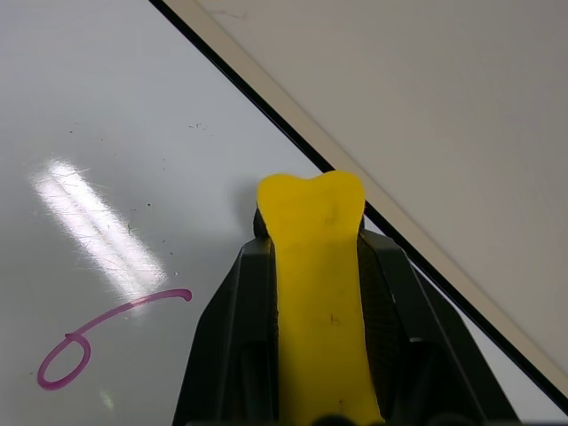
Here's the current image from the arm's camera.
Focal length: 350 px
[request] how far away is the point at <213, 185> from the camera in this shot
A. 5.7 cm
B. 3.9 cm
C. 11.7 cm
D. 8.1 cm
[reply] C
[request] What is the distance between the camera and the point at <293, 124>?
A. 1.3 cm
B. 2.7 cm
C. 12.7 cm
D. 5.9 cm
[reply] C
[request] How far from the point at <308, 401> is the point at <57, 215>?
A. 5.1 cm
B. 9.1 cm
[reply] B
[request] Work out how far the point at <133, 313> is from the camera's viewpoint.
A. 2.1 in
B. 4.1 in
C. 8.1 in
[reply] B
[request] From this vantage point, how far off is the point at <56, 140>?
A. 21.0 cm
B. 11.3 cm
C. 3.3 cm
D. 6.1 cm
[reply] B
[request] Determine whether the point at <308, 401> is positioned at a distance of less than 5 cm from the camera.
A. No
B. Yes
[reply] A
